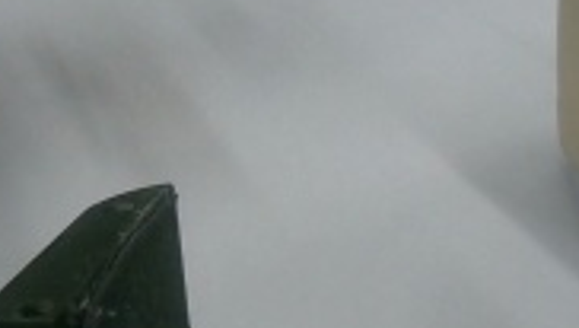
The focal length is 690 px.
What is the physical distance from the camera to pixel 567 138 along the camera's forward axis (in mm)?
234

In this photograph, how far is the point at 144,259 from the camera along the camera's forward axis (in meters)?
0.090

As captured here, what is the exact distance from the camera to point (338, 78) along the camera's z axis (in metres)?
0.328

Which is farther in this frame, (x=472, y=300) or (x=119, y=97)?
(x=119, y=97)

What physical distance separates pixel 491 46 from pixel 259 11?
134 mm

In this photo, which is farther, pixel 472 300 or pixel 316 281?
pixel 316 281

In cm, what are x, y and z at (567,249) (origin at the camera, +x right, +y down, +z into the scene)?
(9.3, 2.8, 22.0)

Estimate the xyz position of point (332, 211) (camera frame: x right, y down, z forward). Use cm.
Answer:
(1.7, 1.8, 26.2)

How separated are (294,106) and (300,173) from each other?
0.152 ft

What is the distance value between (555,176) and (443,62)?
0.091 metres

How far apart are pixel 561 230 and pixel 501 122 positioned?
6.4 cm

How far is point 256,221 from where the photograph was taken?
269 millimetres

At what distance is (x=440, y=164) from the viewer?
267 millimetres

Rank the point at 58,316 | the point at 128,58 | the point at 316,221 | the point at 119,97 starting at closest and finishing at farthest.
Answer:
the point at 58,316 < the point at 316,221 < the point at 119,97 < the point at 128,58

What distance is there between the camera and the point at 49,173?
326 mm

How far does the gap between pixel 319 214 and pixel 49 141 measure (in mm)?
151

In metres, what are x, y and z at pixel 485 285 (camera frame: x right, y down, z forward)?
(0.064, 0.039, 0.218)

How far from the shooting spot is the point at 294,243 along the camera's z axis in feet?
0.835

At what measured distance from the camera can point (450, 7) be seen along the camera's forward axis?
350 mm

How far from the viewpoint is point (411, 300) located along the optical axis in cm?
22.1

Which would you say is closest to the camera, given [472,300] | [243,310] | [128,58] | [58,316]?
[58,316]

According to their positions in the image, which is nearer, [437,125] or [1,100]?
[437,125]

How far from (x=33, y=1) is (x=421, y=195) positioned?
0.314 metres
